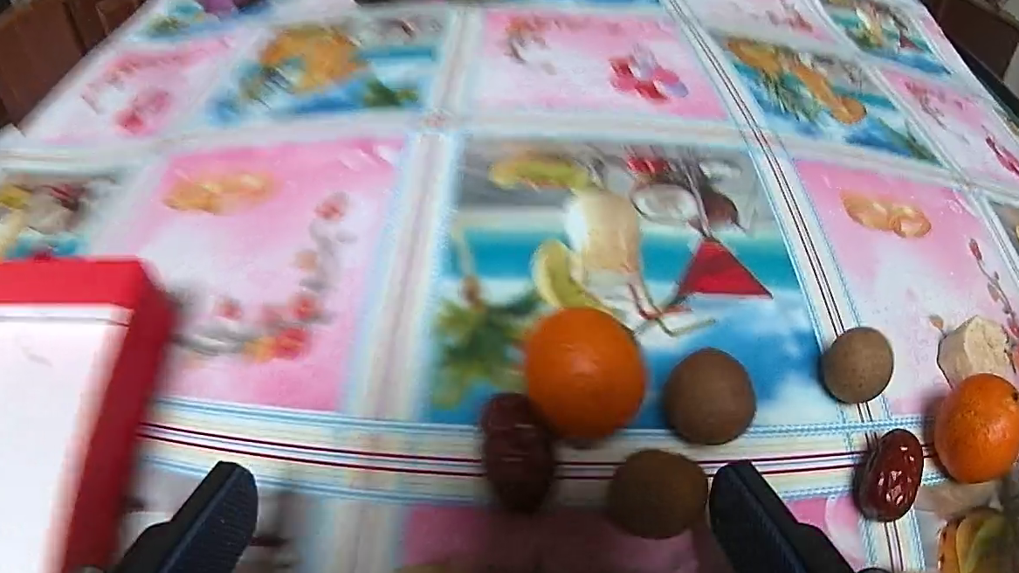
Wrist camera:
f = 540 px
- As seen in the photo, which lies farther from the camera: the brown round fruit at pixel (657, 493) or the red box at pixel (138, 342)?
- the red box
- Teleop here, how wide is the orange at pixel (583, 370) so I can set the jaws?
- 1.1 inches
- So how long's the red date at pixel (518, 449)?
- 1.1 inches
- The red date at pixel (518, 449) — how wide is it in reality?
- 0.7 inches
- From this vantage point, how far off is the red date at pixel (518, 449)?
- 4.7 inches
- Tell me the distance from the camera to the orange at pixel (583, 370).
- 4.6 inches
